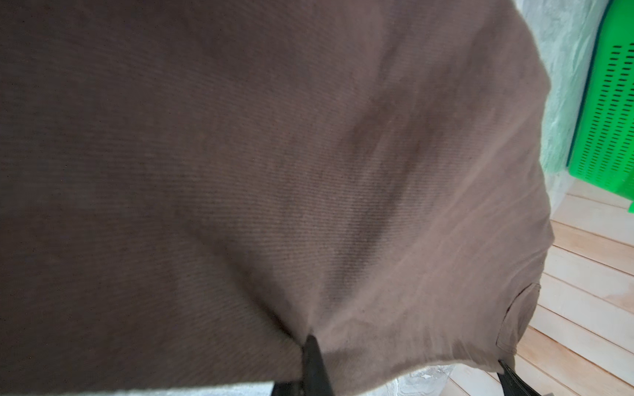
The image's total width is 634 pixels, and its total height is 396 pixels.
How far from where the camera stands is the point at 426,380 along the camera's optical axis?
40.8 centimetres

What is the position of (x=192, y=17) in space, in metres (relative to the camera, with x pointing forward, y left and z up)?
(0.060, 0.031, 0.041)

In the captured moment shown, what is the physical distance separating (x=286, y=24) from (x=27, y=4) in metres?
0.05

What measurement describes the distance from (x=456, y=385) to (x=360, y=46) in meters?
0.77

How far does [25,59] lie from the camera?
0.05m

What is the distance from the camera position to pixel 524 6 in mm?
184

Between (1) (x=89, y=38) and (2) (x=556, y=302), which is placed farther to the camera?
(2) (x=556, y=302)

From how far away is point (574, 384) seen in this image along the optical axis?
520mm

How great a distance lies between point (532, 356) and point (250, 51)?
79.1 centimetres

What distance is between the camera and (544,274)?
0.62m

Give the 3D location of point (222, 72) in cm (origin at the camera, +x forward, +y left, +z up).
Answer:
(6.6, 2.5, 3.1)

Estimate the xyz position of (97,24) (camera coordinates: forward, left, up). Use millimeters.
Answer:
(53, 49, 36)

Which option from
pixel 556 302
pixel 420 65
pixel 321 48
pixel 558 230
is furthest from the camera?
pixel 558 230

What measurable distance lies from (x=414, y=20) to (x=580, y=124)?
470mm

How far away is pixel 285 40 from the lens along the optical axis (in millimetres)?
70

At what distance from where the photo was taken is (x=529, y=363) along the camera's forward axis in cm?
56.4

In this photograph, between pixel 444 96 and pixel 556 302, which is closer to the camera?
pixel 444 96

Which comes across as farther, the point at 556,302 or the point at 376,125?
the point at 556,302

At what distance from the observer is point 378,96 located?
0.09m

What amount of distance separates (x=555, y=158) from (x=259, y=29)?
50.5 centimetres

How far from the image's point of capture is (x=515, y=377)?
0.40 meters

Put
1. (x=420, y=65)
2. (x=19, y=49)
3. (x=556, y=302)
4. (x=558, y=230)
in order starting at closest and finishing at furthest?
(x=19, y=49)
(x=420, y=65)
(x=556, y=302)
(x=558, y=230)
